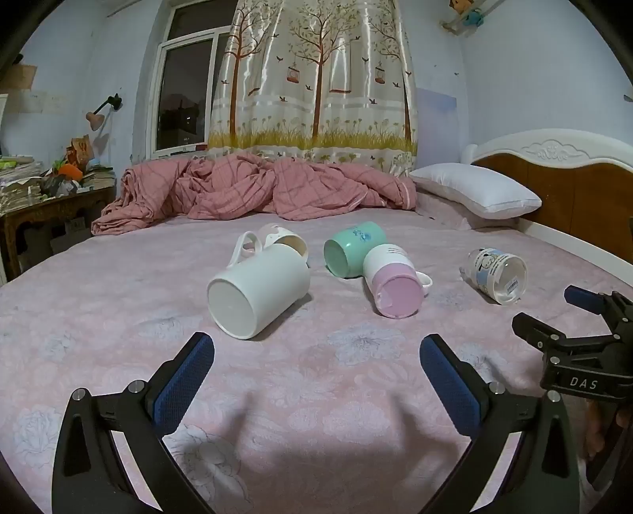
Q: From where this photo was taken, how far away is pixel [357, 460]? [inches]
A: Roughly 4.5 inches from the viewpoint.
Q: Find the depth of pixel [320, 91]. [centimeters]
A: Approximately 114.4 centimeters.
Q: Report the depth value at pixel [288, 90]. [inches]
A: 43.1 inches, roughly.
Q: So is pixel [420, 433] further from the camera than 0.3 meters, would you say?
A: no
